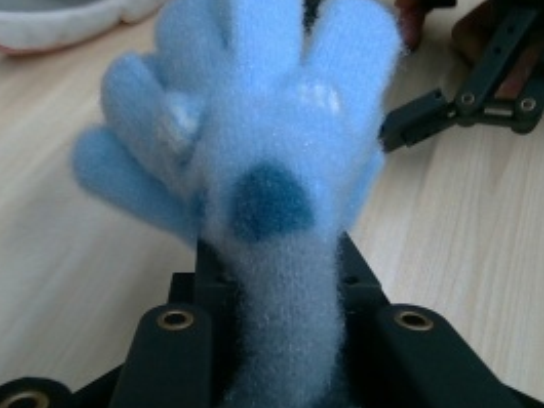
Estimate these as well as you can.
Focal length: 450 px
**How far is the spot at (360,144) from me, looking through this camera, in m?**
0.092 meters.

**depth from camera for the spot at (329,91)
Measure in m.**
0.089 meters.

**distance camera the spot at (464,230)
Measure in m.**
0.226 meters.

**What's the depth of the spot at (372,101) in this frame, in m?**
0.096 meters.

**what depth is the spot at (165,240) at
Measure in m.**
0.173 meters.

